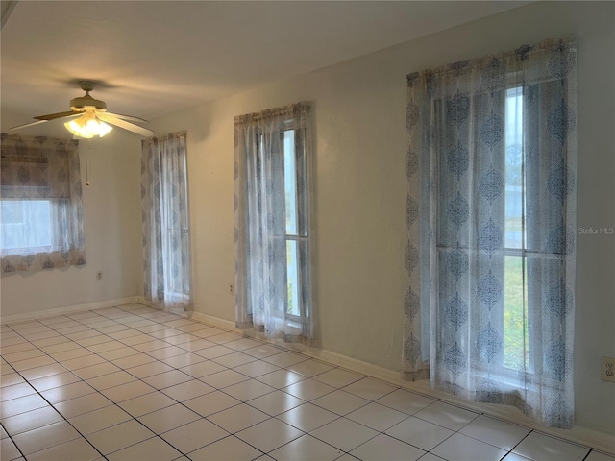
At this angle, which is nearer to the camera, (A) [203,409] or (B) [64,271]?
(A) [203,409]

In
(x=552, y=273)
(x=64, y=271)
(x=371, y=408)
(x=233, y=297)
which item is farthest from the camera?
(x=64, y=271)

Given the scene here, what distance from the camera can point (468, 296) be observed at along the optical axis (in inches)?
106

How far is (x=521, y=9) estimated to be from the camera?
2498mm

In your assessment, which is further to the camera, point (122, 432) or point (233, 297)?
point (233, 297)

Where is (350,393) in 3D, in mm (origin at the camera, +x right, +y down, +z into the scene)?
(292, 1113, 3061)

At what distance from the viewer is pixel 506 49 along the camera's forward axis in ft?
8.41

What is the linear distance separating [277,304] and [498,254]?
6.65ft

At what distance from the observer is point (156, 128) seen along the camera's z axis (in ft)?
18.0

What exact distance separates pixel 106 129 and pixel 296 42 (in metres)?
1.81

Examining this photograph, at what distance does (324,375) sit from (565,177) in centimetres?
212

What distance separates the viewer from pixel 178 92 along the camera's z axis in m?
4.30

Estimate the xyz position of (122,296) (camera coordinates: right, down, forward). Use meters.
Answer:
(-2.49, 0.89, 6.03)

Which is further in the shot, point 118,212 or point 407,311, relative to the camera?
point 118,212

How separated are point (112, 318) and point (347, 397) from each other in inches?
134

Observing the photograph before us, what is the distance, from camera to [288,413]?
279 cm

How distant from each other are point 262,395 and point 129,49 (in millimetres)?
2531

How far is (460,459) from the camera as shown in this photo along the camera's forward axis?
225 cm

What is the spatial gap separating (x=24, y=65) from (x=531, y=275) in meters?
3.79

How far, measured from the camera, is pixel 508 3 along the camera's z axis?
8.05ft

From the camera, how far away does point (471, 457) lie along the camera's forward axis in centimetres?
227

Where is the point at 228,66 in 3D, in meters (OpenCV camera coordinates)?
(-0.62, -1.29, 3.53)

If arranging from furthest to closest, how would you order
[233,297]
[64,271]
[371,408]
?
1. [64,271]
2. [233,297]
3. [371,408]
